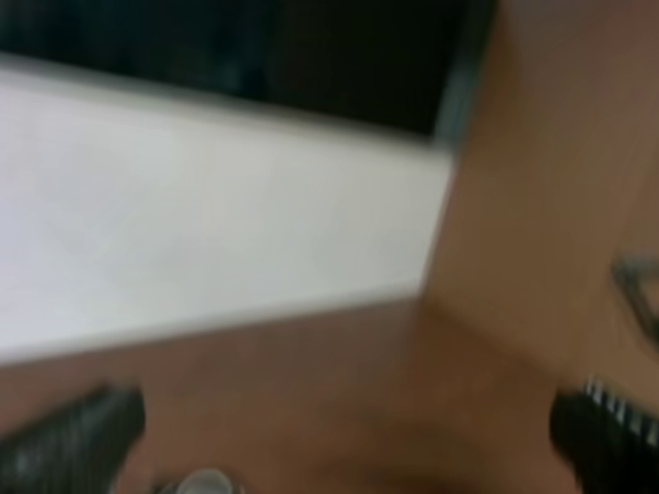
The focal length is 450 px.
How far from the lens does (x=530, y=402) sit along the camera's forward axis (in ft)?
2.607

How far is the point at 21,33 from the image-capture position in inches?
20.86

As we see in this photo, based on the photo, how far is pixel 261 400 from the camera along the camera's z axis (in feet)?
2.109

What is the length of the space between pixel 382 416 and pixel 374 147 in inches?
20.86

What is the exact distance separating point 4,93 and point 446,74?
0.834m

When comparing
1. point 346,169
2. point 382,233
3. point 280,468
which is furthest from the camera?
point 382,233

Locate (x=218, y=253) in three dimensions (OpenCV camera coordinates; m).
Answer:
(-0.190, 0.011, 0.783)

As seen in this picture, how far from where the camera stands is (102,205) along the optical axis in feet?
2.073

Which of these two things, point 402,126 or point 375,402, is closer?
point 375,402

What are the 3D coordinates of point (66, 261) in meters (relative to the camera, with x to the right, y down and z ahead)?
(-0.362, 0.020, 0.629)

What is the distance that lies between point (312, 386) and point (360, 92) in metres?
0.562

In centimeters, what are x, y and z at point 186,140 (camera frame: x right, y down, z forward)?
(-21.2, -15.8, 67.3)

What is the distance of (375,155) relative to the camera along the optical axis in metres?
0.939

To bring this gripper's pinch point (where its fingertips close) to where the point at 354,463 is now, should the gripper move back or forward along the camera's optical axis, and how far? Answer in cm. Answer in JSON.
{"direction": "forward", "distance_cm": 47.5}

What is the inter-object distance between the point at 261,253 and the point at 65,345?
0.341 metres

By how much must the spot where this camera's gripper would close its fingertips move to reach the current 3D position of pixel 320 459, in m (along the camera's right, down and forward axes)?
(-0.014, 0.234, 0.467)

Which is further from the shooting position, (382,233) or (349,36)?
(382,233)

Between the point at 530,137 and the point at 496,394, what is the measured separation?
21.74 inches

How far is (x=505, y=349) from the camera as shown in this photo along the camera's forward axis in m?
0.976

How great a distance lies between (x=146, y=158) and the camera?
2.119ft

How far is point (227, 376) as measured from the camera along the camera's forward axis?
26.42 inches

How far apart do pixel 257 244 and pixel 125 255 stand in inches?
9.01

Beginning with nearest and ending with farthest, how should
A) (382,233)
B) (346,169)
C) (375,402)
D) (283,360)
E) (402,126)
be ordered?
(375,402) < (283,360) < (346,169) < (402,126) < (382,233)

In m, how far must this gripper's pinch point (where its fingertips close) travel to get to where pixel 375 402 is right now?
0.638

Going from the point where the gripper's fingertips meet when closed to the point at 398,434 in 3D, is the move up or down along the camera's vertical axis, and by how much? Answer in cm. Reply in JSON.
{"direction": "down", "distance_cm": 23.7}

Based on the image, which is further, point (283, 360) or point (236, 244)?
point (236, 244)

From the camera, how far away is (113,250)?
0.665 m
